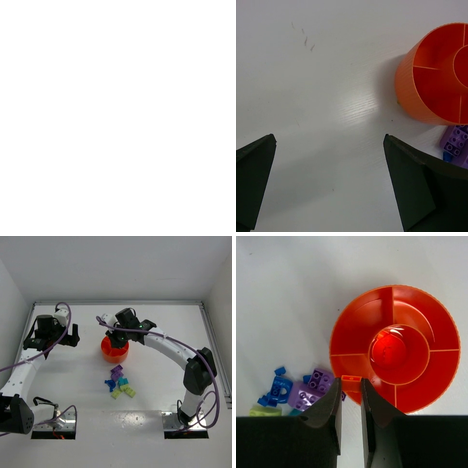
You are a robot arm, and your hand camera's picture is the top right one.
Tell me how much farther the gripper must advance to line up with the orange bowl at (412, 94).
12.1 centimeters.
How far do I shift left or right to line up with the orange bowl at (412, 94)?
11.9 centimeters to the right.
